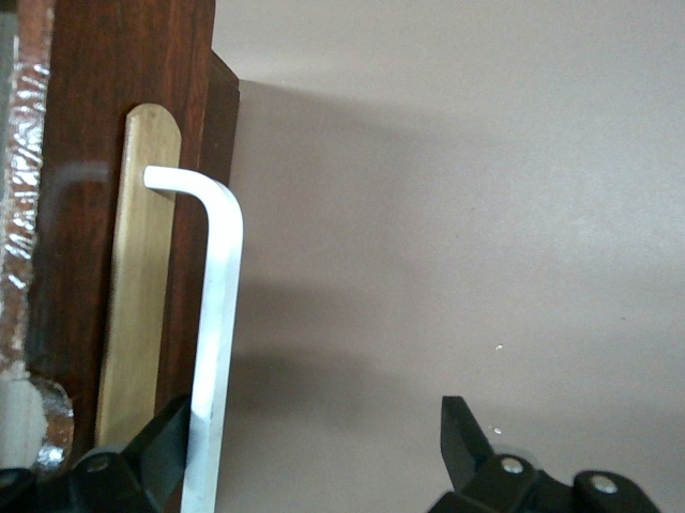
Prompt: Check whether the distance from the camera to the white bar handle at x=213, y=321 exceeds 10 centimetres. Yes or no?
Response: Yes.

Prompt: Check whether the distance from the camera to the spot at pixel x=395, y=437 exceeds 60 centimetres. Yes or no?
Response: No.

Prompt: Check whether the distance from the camera to the spot at pixel x=566, y=360 exceeds 20 centimetres. Yes or no?
Response: Yes.

Prompt: Check whether the distance from the camera to the spot at pixel x=126, y=222 exceeds 6 centimetres. Yes or no?
Response: Yes.

